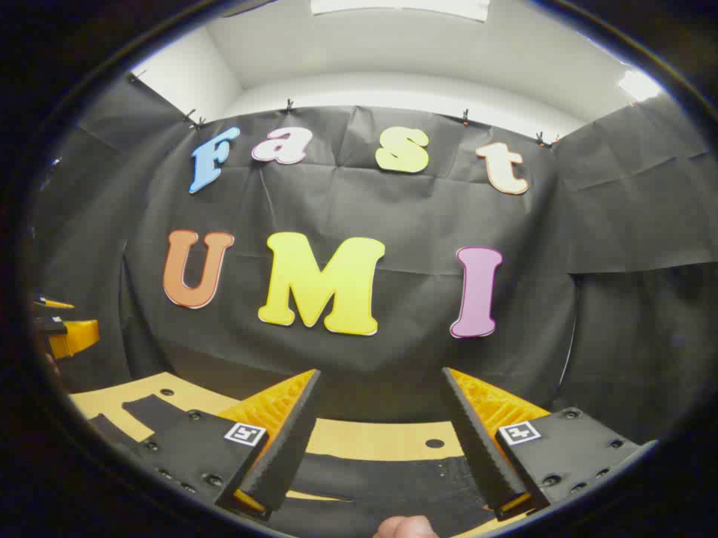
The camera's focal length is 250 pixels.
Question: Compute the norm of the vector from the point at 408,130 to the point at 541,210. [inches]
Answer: 24.4

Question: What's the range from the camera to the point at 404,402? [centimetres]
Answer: 60.9

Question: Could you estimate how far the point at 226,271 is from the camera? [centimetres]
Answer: 67.3

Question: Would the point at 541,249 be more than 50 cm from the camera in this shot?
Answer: Yes

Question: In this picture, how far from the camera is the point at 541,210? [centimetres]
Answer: 67.5

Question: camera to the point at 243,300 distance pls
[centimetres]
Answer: 65.4

